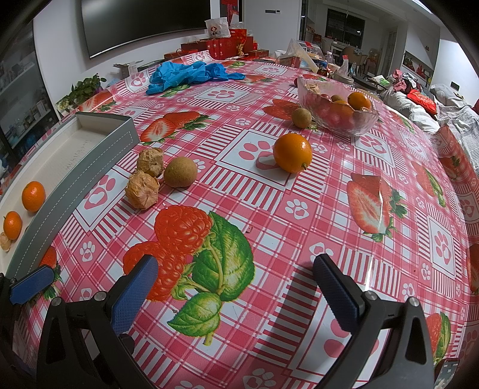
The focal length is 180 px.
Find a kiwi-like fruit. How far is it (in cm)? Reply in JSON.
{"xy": [180, 173], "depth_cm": 13.7}
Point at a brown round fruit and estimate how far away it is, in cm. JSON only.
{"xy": [301, 118], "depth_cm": 19.3}
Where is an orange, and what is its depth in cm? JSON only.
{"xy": [292, 149], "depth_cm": 13.9}
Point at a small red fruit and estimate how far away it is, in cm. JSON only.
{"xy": [182, 227], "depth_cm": 12.8}
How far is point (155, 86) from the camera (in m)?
0.31
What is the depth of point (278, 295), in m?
0.10
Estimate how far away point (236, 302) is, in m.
0.10
